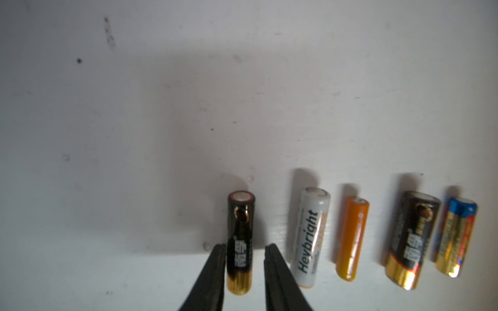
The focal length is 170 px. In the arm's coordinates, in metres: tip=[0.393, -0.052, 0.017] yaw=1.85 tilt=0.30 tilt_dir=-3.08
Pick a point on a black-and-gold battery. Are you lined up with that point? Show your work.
Black-and-gold battery: at (240, 241)
Spot straight below the gripper: (247, 251)
Error right in the picture: about -0.003 m
Error up in the picture: about 0.012 m
Picture right, in the arm's axes = (cos(yaw), sin(yaw)) = (cos(1.85), sin(1.85)) = (-0.276, 0.961)
Picture up, in the arm's axes = (-sin(yaw), cos(yaw)) = (-0.961, -0.276)
Move = error right * picture right + error up * picture up = -0.003 * (-0.276, 0.961) + 0.012 * (-0.961, -0.276) = (-0.011, -0.006) m
Target = tip + move = (0.393, -0.052) + (-0.011, -0.006) = (0.382, -0.058) m
Length of the move = sqrt((-0.011)^2 + (-0.006)^2) = 0.013 m
Lined up (within 0.02 m)? 0.013 < 0.02, so yes
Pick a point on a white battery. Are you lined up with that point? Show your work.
White battery: at (312, 236)
Spot straight below the gripper: (247, 251)
Error right in the picture: about 0.032 m
Error up in the picture: about 0.013 m
Picture right, in the arm's axes = (cos(yaw), sin(yaw)) = (cos(1.85), sin(1.85)) = (-0.276, 0.961)
Picture up, in the arm's axes = (-sin(yaw), cos(yaw)) = (-0.961, -0.276)
Move = error right * picture right + error up * picture up = 0.032 * (-0.276, 0.961) + 0.013 * (-0.961, -0.276) = (-0.021, 0.027) m
Target = tip + move = (0.393, -0.052) + (-0.021, 0.027) = (0.372, -0.025) m
Length of the move = sqrt((-0.021)^2 + 0.027^2) = 0.034 m
Lined up (within 0.02 m)? 0.034 >= 0.02, so no
